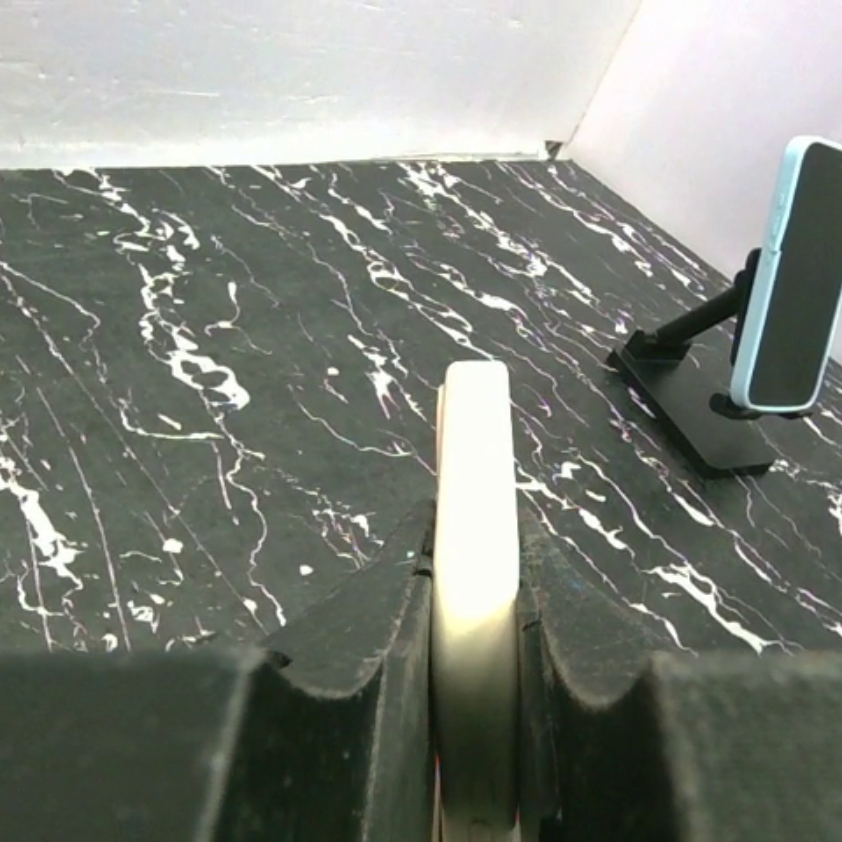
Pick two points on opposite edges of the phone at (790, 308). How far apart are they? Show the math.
True span: about 15.1 cm
Edges: (767, 412), (829, 142)
Apparent span = sqrt((829 - 767)^2 + (412 - 142)^2) = 277 px
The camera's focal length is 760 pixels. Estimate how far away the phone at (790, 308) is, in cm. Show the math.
Depth = focal length * true span / apparent span = 760 * 15.1 / 277 = 41.4 cm
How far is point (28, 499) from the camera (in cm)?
26.5
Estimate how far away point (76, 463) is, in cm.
28.4
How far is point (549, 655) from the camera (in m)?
0.075
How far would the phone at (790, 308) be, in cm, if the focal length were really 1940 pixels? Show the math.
Depth = focal length * true span / apparent span = 1940 * 15.1 / 277 = 105.8 cm
